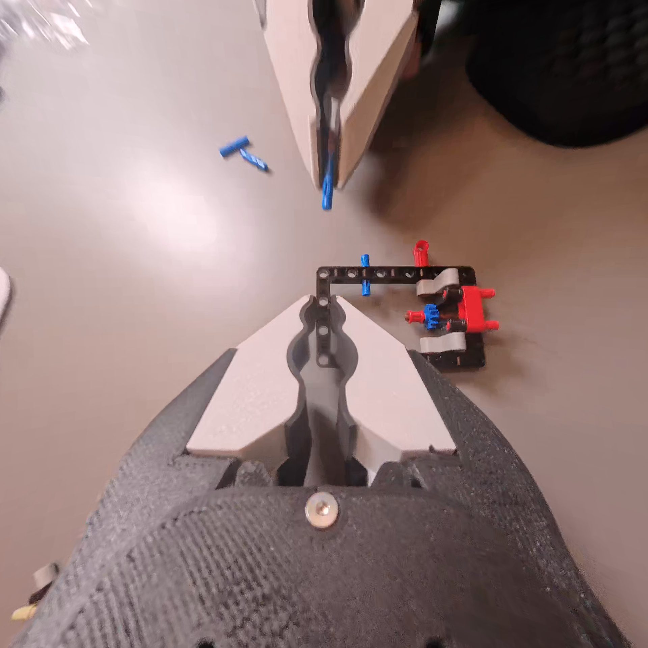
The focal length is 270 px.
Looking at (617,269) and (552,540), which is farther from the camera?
(617,269)

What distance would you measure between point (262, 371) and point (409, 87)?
0.248 m

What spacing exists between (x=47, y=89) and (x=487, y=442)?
42.2 centimetres

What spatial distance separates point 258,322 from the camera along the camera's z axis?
16.9cm

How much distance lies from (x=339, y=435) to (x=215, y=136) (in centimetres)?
23.8

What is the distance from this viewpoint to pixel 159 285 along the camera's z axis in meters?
0.182

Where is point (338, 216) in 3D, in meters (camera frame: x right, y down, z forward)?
(0.009, -0.073, 0.184)

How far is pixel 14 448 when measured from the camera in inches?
6.28

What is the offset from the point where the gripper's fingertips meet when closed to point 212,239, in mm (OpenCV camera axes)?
(-78, -44, 36)

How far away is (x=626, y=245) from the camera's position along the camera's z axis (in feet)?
0.524

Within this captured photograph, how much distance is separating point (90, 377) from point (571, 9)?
1.325 ft

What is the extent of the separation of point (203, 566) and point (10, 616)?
0.195 metres

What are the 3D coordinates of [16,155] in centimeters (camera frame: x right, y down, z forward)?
(-25.9, -14.2, 22.9)

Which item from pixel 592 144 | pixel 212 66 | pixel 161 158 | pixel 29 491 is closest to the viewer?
pixel 29 491

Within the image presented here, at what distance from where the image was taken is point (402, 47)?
0.106 metres

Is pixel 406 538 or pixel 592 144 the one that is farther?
pixel 592 144

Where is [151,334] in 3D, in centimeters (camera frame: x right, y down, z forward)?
(-11.0, 0.7, 17.3)

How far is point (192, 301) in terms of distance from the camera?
0.579 ft

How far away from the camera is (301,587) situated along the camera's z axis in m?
0.041

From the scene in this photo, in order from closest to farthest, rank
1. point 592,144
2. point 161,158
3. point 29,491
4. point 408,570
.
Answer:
point 408,570 → point 29,491 → point 592,144 → point 161,158

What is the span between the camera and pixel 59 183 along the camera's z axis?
215 millimetres

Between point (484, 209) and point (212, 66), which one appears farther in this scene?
point (212, 66)

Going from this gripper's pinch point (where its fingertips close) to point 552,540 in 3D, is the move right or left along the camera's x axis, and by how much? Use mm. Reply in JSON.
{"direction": "right", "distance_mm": 42}

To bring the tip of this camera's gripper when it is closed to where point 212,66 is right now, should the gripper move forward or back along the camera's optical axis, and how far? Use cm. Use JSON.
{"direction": "forward", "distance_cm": 8.4}

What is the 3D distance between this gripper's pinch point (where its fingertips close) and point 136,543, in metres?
0.123

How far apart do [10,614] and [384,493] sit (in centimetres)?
21.8

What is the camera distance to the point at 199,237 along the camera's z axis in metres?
0.190
